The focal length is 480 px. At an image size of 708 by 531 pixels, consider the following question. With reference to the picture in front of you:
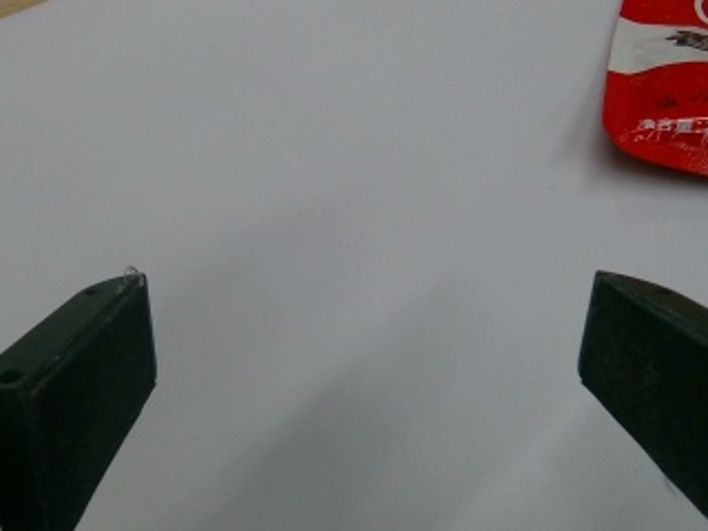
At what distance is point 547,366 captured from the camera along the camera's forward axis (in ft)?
0.511

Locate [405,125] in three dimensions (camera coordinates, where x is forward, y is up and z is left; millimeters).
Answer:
(225, 65, -24)

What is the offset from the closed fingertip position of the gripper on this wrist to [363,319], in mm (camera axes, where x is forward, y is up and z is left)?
(52, -11, -3)

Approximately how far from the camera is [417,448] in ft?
0.464

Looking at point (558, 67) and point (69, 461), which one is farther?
point (558, 67)

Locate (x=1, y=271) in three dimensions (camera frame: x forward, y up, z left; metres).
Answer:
(0.180, -0.002, 0.142)

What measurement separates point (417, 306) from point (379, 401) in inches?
1.44

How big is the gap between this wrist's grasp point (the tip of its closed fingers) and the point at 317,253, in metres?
0.072

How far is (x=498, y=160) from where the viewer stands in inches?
8.28

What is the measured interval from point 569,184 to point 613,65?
0.271 ft

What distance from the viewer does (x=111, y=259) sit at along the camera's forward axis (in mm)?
183

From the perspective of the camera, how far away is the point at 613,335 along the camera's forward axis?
8.9cm

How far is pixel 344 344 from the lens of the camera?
0.528 ft

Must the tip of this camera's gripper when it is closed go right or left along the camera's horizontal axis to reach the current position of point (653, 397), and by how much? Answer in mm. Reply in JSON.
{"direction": "right", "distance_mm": 48}

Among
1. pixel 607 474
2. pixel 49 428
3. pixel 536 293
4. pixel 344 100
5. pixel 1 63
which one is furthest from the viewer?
pixel 1 63

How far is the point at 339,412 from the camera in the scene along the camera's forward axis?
14.7 centimetres

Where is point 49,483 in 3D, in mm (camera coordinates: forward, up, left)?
(60, -29, 40)

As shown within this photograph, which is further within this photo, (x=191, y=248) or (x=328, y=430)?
(x=191, y=248)

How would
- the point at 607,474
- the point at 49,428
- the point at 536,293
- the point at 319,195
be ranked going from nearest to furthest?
1. the point at 49,428
2. the point at 607,474
3. the point at 536,293
4. the point at 319,195

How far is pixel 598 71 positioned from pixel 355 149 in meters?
0.130

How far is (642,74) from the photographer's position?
0.226m

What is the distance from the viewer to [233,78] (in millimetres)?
252

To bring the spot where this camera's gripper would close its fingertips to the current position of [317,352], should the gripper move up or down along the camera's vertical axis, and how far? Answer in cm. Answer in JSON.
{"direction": "down", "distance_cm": 2.2}

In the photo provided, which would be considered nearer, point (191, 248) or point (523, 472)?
point (523, 472)

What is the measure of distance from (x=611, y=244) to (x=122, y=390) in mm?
172

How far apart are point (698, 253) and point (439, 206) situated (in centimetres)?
9.2

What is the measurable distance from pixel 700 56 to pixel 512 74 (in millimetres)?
78
